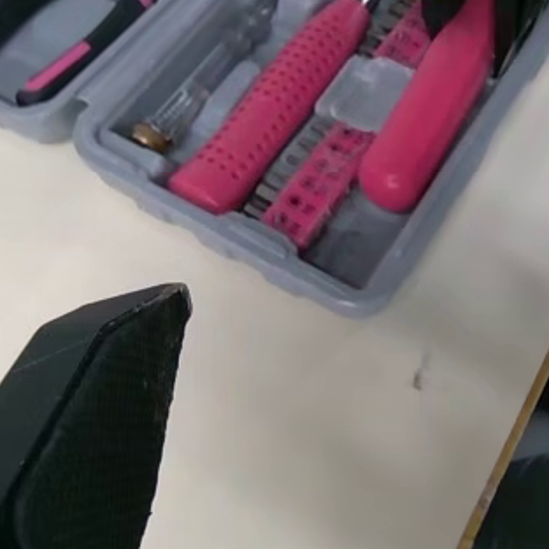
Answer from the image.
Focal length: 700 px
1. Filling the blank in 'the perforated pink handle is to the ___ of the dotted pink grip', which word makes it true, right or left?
right
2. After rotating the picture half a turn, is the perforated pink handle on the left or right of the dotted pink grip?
left
